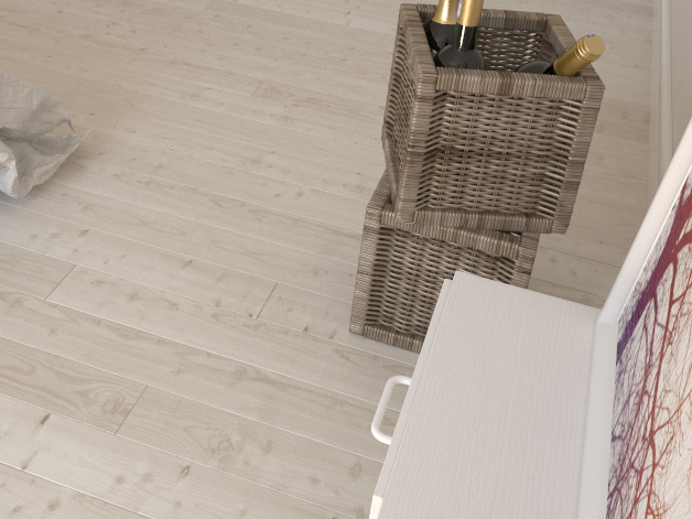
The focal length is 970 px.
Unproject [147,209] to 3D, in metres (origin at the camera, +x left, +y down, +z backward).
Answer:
(0.41, -0.10, -1.98)

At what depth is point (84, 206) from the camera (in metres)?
1.96

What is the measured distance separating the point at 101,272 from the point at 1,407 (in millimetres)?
356

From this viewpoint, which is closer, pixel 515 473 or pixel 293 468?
pixel 515 473

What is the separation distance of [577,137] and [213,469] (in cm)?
73

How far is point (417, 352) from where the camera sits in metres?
1.73

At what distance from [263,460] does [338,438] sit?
13 centimetres

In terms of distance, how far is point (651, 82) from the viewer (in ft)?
8.91

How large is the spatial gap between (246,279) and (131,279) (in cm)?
21

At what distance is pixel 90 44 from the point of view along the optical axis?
256 cm

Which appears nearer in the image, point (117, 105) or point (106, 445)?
point (106, 445)

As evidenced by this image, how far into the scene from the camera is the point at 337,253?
194 cm

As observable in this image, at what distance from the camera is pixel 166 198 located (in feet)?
6.62

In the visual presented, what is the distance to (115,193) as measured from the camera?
2011 millimetres

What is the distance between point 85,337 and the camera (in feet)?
5.45

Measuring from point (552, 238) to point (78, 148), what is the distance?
3.42 ft

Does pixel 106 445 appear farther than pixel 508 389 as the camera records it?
Yes

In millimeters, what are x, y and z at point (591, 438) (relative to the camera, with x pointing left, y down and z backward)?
(-230, 165, -982)

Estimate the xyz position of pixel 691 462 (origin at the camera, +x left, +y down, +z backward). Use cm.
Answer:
(-22, 13, -68)

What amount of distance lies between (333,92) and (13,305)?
1.09 metres

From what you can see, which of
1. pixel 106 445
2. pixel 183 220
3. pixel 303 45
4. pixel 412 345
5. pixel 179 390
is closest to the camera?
pixel 106 445

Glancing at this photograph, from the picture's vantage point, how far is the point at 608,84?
2703 mm

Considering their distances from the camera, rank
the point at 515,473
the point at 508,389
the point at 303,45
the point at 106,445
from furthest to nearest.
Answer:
the point at 303,45, the point at 106,445, the point at 508,389, the point at 515,473
